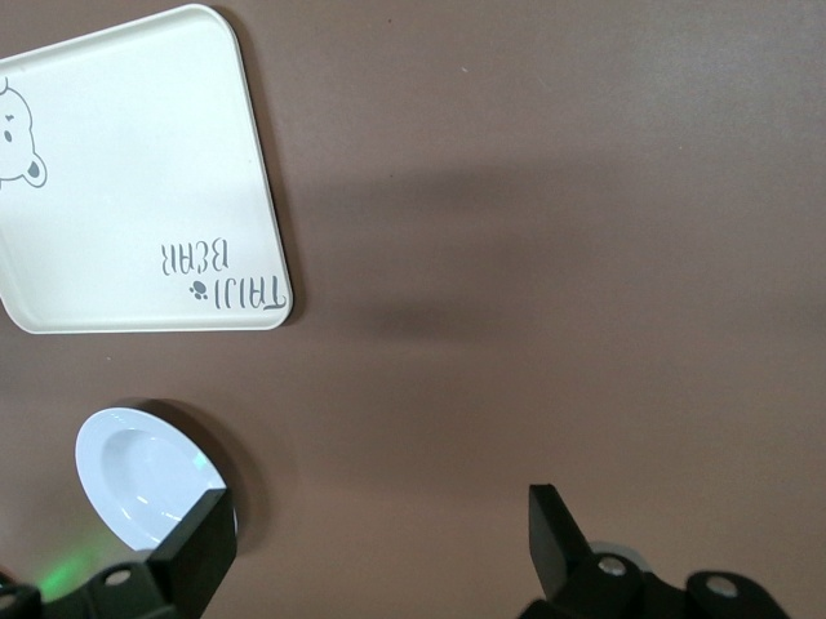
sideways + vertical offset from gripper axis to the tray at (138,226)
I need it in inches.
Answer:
9.9 inches left; 4.1 inches up
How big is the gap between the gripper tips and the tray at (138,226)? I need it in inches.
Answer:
about 16.7 inches
